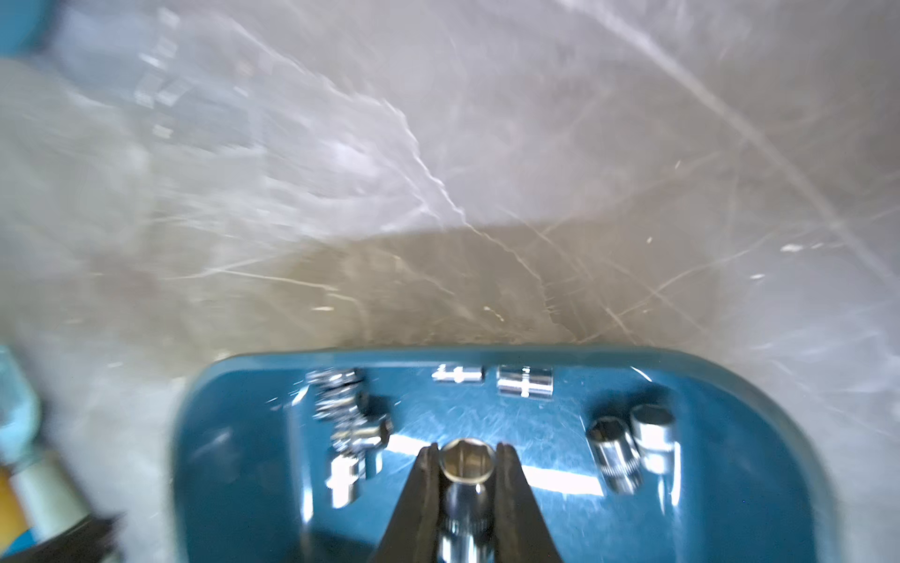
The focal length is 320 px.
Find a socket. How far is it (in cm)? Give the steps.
Location: (465, 505)
Edges: (442, 500), (492, 500)
Apparent span = 492 - 442 = 50 px
Physical span ~ 1.2 cm
Depth = focal length * physical span / apparent span = 320 * 1.2 / 50 = 7.7 cm
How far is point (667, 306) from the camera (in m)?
0.155
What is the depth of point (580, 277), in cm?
16.3
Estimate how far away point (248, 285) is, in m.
0.209
